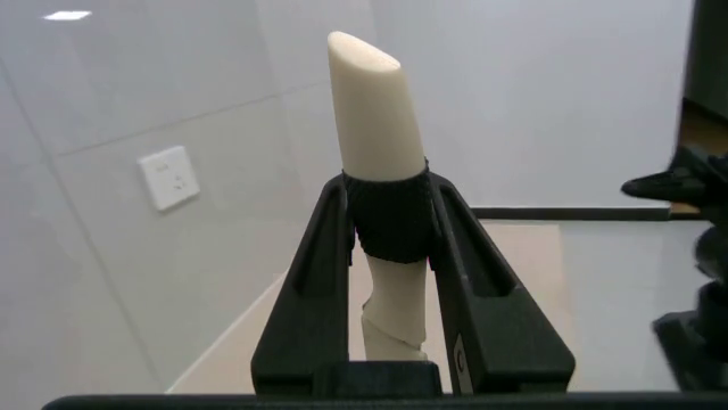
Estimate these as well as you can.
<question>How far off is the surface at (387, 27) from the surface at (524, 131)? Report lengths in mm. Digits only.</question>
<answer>870</answer>
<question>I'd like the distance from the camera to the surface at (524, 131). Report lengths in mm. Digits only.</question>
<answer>1925</answer>
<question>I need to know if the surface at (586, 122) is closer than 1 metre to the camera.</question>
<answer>No</answer>
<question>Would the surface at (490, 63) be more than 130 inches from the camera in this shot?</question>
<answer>No</answer>
